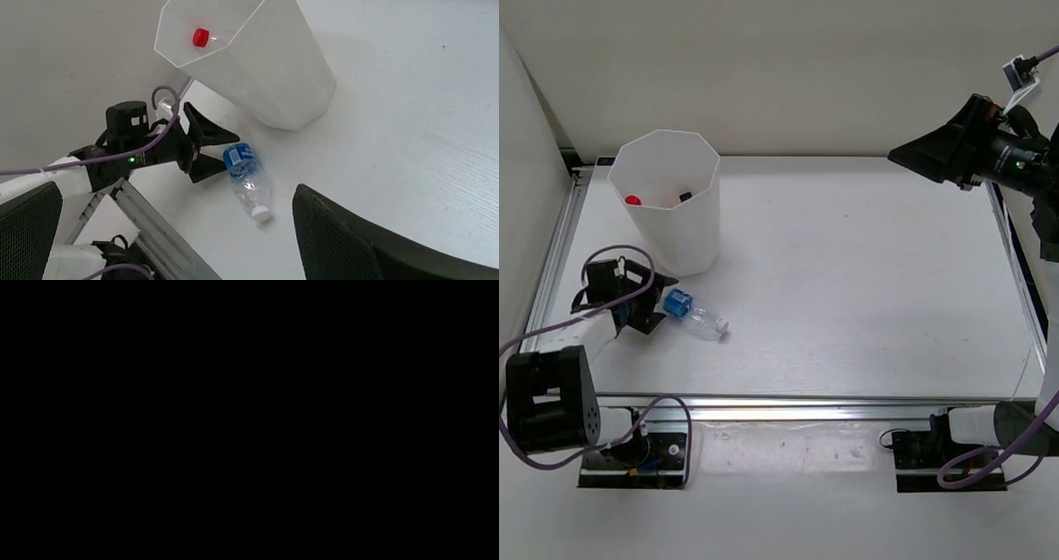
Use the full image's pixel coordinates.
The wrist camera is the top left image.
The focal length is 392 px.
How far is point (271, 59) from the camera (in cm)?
56.5
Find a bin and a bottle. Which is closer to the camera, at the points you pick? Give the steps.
Bin: at (273, 48), depth ≈ 55.5 cm
Bottle: at (250, 179), depth ≈ 73.1 cm
Depths: 55.5 < 73.1
Closer: bin
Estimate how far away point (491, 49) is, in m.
0.572
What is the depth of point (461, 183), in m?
0.528
